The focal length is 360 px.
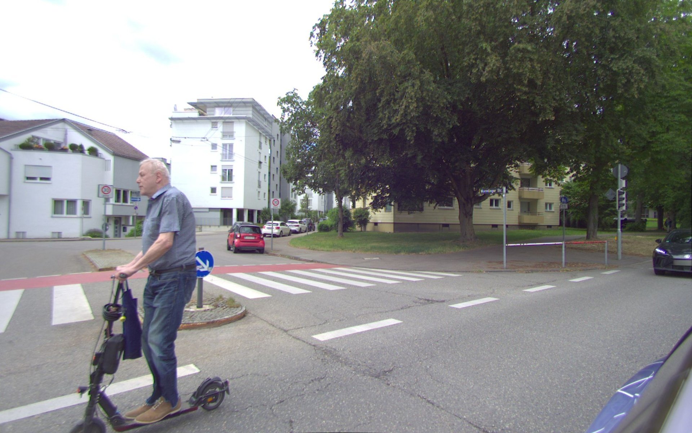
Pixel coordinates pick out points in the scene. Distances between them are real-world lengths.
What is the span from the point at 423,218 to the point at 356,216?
6357 mm

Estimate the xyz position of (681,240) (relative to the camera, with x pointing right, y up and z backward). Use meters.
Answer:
(12.17, -0.96, -12.79)

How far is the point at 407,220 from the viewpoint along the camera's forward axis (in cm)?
3235

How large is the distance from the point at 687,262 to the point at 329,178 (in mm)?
20388

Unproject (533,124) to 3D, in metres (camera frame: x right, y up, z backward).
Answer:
(8.62, 3.79, -16.03)

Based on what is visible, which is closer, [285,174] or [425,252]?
[425,252]

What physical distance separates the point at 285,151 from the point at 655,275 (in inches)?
951

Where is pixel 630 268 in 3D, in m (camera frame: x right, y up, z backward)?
(10.48, -1.96, -12.97)

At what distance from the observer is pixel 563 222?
46.9 metres

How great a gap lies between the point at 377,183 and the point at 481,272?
11033 mm

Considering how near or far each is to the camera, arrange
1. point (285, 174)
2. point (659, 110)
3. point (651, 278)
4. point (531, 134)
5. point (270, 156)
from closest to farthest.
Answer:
point (651, 278)
point (531, 134)
point (659, 110)
point (285, 174)
point (270, 156)

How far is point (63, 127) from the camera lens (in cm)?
3452

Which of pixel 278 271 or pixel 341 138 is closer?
pixel 278 271

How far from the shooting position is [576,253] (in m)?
17.8

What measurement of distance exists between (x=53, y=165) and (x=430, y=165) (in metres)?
31.8

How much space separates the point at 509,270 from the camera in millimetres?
12557

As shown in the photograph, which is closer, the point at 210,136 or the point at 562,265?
the point at 562,265

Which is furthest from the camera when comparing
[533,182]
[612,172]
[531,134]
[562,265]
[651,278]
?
[533,182]

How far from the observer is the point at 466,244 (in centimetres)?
2109

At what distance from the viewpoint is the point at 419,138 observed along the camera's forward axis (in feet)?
51.8

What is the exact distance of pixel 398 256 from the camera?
16.4 m

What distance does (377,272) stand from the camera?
11615mm

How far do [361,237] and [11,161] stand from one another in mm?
29843
